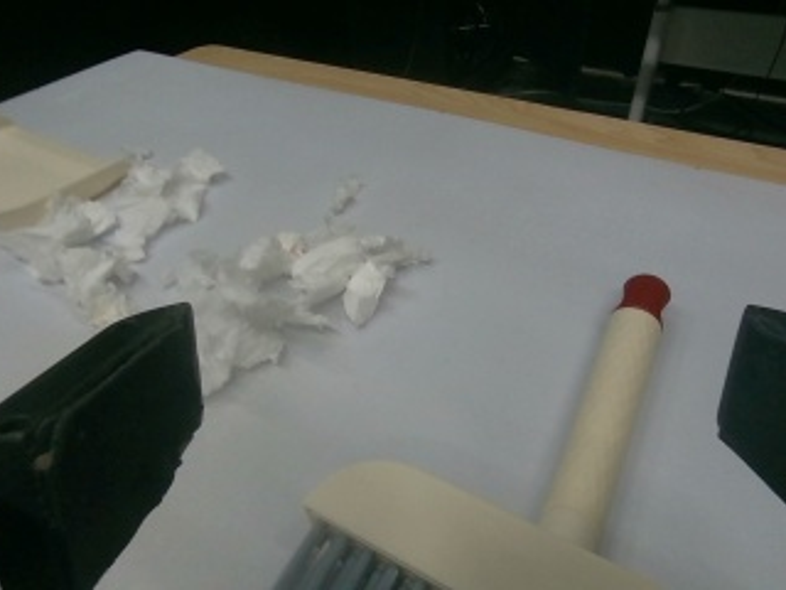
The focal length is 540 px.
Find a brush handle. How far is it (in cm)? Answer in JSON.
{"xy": [595, 451], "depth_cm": 19.6}
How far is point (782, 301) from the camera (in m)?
0.271
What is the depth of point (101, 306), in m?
0.275
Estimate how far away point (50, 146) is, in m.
0.428
